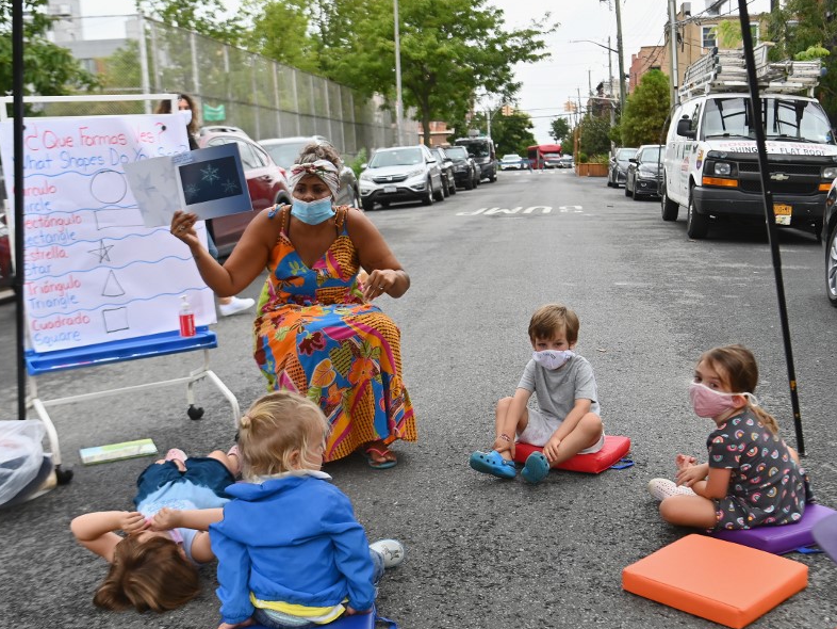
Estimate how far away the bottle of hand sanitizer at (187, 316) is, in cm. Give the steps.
Edges: (185, 295), (188, 337)
Actual span ≈ 24.5 cm
Apparent span = √((188 − 185)² + (337 − 295)²) = 42 px
Focal length ≈ 990 px
Distance from the camera = focal length × actual span ÷ apparent span = 990 × 24.5 ÷ 42 = 577.5 cm
